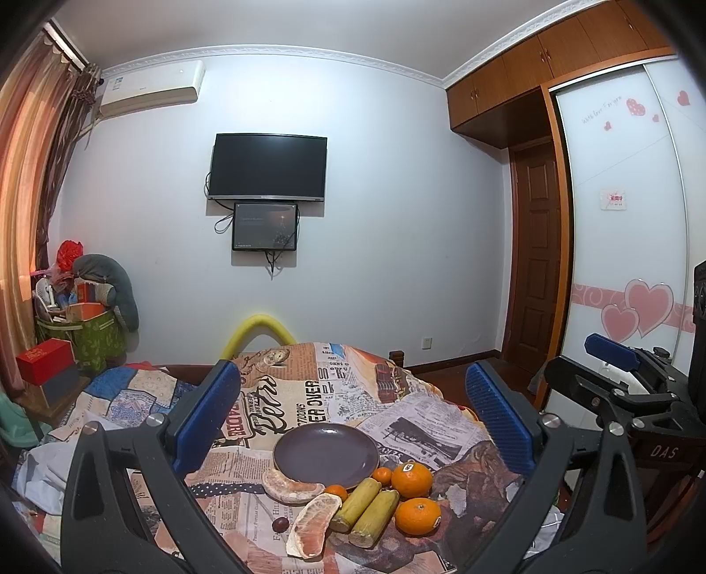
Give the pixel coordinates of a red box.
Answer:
[44,367]

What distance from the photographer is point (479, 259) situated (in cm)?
217.1

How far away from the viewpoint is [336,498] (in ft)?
0.964

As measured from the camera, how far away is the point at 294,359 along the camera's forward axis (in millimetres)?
860

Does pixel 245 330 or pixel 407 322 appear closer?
pixel 245 330

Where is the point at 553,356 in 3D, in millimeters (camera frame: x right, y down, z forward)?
(1093, 388, 1152)

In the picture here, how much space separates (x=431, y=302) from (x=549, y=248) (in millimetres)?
1111

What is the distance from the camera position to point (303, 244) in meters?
1.686

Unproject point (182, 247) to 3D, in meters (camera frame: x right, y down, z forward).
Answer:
(-1.068, -0.234, 1.439)

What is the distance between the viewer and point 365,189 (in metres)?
1.769

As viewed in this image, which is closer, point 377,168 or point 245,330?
point 245,330

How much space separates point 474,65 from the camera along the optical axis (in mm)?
1436

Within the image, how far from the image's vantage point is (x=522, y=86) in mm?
1107

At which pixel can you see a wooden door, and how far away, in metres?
[536,260], 1.915 metres

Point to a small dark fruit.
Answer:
[279, 524]

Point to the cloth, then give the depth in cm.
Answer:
[309,389], 73.3 cm

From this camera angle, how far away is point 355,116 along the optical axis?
167.5 centimetres

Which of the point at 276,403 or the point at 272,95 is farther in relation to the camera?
the point at 272,95

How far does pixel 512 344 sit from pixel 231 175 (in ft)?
8.581

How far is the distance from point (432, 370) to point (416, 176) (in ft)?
5.075

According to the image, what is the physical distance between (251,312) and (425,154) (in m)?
1.704

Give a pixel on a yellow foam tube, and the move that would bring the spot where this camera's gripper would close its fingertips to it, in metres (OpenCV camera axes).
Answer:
(259,320), offset (-0.594, 0.186, 1.493)

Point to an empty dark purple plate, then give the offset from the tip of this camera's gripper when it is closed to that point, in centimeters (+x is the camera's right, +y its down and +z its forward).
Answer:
(327, 455), offset (-5.0, 28.6, 30.7)
